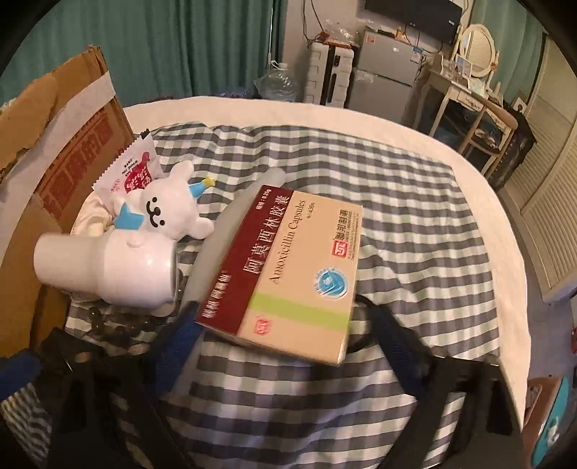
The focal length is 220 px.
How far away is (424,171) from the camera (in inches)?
8.37

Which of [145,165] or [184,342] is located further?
[145,165]

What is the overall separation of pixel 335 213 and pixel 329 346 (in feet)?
0.261

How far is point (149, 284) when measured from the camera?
9.0 centimetres

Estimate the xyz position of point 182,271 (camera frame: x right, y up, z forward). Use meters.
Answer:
(-0.073, -0.021, 0.141)

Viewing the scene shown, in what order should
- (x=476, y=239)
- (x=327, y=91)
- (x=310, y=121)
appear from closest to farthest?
(x=476, y=239) < (x=310, y=121) < (x=327, y=91)

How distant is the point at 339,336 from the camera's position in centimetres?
9.5

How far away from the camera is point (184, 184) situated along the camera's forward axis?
13.0cm

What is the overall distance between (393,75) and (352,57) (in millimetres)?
287

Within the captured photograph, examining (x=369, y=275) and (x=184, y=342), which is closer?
(x=184, y=342)

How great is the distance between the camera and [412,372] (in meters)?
0.063

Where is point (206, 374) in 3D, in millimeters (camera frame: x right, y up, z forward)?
(-48, -77, 107)

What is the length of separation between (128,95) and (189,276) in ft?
5.769

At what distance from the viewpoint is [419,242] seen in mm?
170

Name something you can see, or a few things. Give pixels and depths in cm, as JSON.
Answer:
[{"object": "checked bed", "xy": [415, 202], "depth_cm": 19.1}]

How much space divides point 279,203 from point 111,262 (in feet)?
0.339

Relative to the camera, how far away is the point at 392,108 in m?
1.178

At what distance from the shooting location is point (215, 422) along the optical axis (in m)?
0.089
